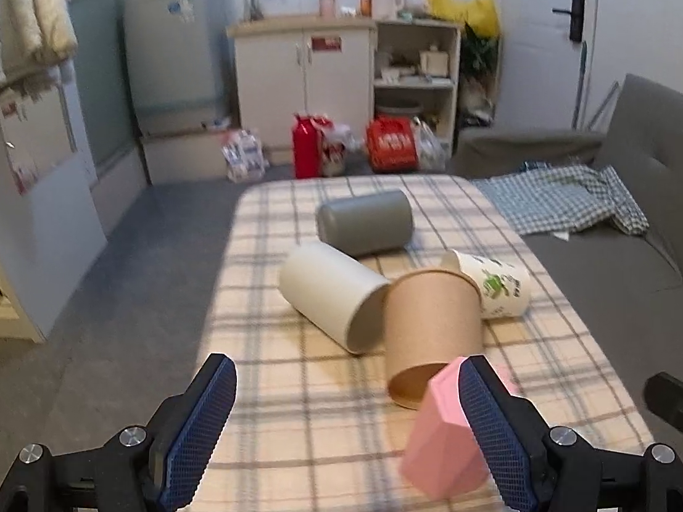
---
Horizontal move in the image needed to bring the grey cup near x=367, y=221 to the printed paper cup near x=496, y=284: right.
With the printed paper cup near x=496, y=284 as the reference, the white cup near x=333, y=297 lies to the left in the picture.
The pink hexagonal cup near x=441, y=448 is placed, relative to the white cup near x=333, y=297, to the right in this shot.
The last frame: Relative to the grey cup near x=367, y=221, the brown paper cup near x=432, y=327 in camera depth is closer.
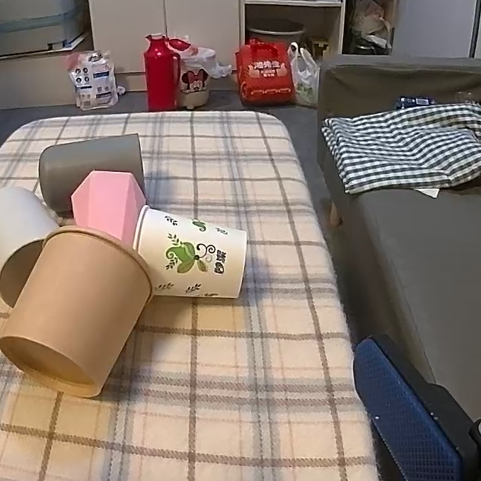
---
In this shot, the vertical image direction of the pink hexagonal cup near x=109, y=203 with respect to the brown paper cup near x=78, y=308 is up.
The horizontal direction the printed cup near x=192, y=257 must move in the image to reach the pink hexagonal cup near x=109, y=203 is left.
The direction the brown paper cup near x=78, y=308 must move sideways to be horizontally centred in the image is right.
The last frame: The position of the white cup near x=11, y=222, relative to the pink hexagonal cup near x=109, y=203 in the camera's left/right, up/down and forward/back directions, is 3.0 in to the left, 0.6 in down and 1.3 in back.
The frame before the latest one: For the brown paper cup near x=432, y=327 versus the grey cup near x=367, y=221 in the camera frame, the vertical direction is down.
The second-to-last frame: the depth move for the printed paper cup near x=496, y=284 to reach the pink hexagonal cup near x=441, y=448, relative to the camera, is closer
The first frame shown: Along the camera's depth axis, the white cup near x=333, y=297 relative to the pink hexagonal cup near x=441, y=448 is farther.
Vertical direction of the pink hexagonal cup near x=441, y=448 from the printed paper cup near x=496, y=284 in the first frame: down
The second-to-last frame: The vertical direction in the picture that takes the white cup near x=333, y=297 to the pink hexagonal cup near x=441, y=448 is down.
